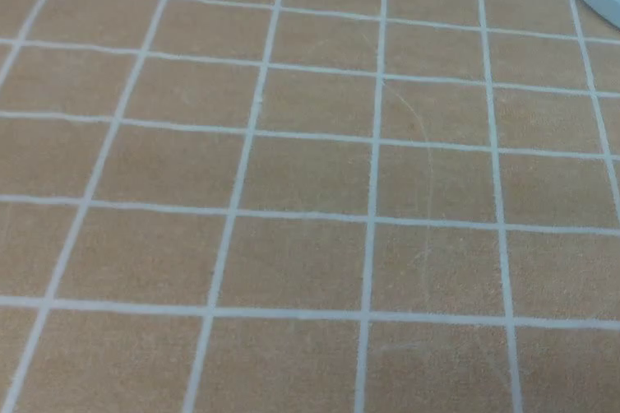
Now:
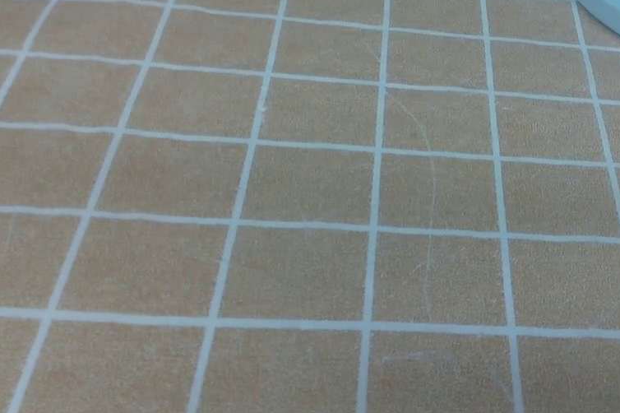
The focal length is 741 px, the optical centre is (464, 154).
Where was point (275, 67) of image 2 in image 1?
[273, 58]
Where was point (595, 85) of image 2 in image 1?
[593, 78]
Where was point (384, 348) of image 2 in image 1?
[382, 338]
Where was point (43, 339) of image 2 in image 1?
[41, 327]
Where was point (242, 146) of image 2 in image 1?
[240, 137]
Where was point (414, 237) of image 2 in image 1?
[412, 227]
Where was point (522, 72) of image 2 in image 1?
[520, 64]
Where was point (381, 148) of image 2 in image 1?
[378, 139]
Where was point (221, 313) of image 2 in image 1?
[220, 302]
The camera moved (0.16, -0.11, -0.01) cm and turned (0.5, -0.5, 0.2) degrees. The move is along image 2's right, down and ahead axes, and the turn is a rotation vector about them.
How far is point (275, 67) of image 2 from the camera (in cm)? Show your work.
In image 1: (273, 58)
Lens distortion: small
With the camera's turn undone = (273, 58) rotated by (-0.5, 0.5, -0.2) degrees = (280, 65)
Shift in x = 280 - 275 = 5 px, too small to triangulate
Depth: about 31.9 cm
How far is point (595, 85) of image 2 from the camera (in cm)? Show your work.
In image 1: (593, 78)
Lens distortion: small
With the camera's turn undone = (593, 78) rotated by (-0.5, 0.5, -0.2) degrees = (599, 84)
Shift in x = 599 - 595 = 4 px, too small to triangulate
Depth: about 34.2 cm
